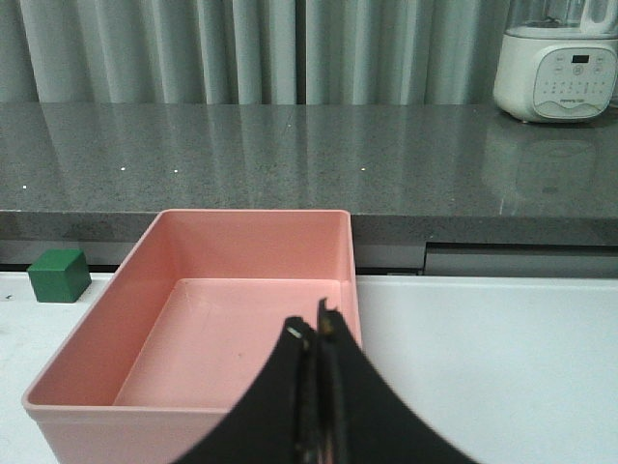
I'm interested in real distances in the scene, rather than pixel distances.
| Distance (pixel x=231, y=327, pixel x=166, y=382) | 99 millimetres |
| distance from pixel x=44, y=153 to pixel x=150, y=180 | 256 millimetres |
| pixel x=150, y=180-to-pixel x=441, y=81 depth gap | 471 millimetres |
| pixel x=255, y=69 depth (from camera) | 1191 millimetres |
